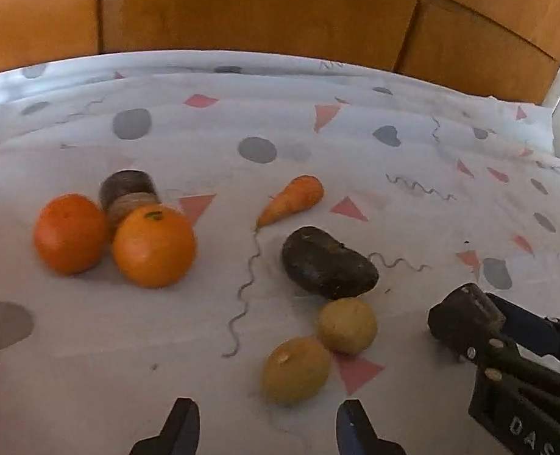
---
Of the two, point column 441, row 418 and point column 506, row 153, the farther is point column 506, row 153.
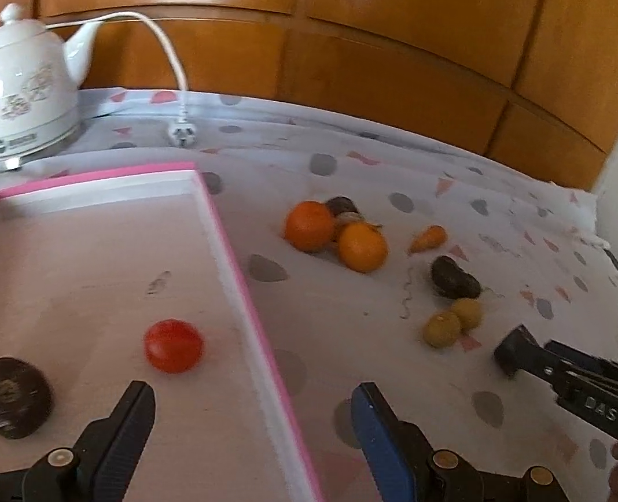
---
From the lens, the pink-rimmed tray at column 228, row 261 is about 8 inches away.
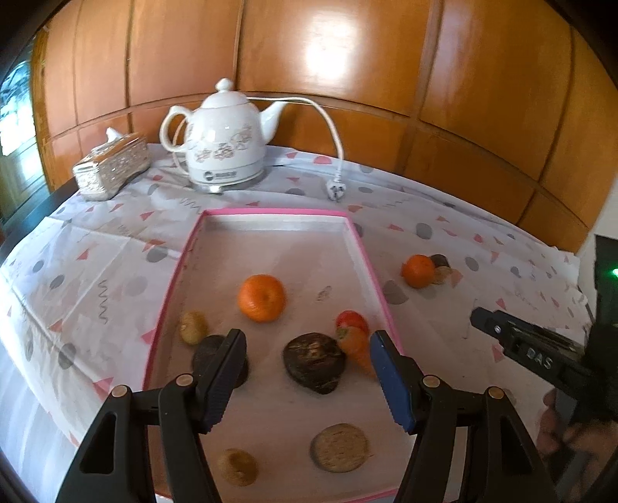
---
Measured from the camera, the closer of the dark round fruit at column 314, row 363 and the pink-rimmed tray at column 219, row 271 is the dark round fruit.
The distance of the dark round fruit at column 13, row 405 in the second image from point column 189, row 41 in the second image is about 19 inches.
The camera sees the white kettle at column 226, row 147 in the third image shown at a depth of 13 inches.
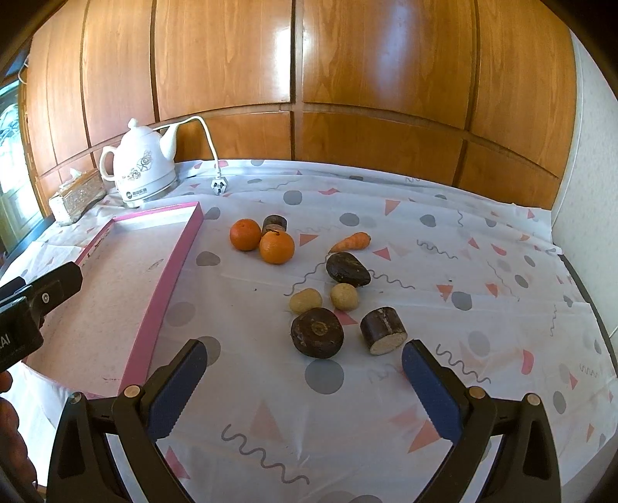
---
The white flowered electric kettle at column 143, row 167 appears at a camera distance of 15 inches.
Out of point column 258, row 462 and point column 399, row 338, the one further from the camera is point column 399, row 338.
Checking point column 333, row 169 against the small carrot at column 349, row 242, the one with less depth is the small carrot at column 349, row 242.
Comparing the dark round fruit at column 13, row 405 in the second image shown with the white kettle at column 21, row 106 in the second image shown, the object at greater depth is the white kettle.
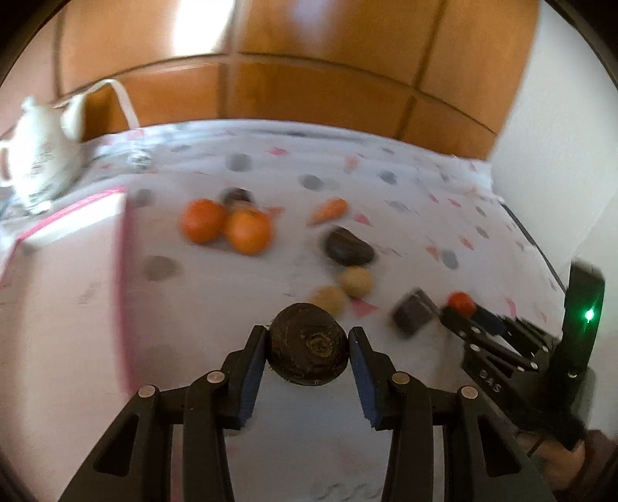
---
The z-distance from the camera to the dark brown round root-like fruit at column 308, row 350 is 4 inches.
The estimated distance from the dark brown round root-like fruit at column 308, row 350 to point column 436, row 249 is 9 inches.
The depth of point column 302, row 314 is 5 inches.
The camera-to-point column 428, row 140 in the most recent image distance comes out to 19 inches.
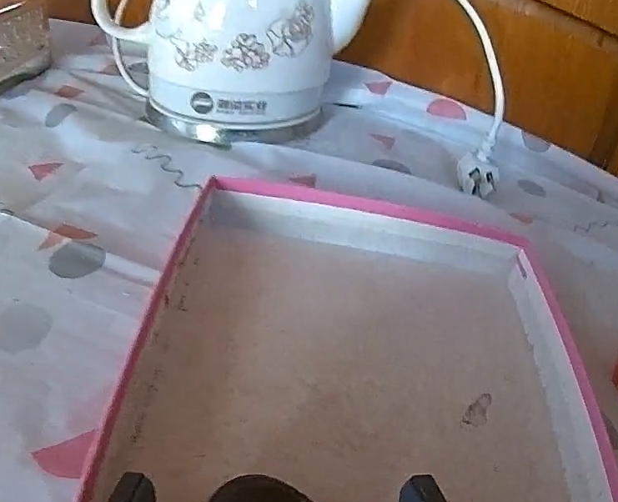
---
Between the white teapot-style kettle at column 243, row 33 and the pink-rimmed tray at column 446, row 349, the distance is 10 inches.
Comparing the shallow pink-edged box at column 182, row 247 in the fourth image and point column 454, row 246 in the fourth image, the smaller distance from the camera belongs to the shallow pink-edged box at column 182, row 247 in the fourth image.
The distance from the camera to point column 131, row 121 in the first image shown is 11 inches.
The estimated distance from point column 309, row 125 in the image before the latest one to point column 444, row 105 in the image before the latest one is 14 inches.
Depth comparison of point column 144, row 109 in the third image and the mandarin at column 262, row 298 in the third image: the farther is point column 144, row 109 in the third image.
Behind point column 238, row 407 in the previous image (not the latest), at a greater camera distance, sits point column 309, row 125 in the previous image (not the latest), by 13 inches.
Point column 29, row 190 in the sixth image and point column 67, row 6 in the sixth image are 16 inches apart.
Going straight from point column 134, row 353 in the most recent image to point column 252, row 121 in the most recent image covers 10 inches.
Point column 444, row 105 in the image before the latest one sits 16 inches from the camera.
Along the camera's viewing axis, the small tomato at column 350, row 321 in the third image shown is 7 inches out.
